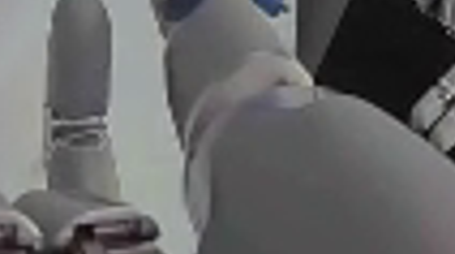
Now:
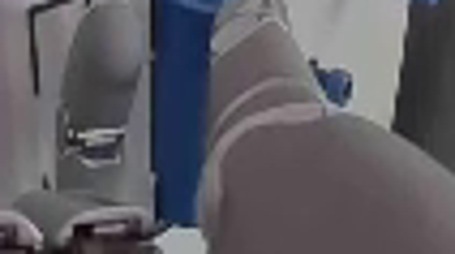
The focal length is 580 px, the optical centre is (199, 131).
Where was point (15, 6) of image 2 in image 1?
out of view
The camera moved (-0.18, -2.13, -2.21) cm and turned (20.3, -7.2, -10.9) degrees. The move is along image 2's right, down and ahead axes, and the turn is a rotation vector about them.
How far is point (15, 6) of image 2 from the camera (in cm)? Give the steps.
Same point in image 1: out of view, so can't triangulate
Depth by eye ≈ 13.9 cm
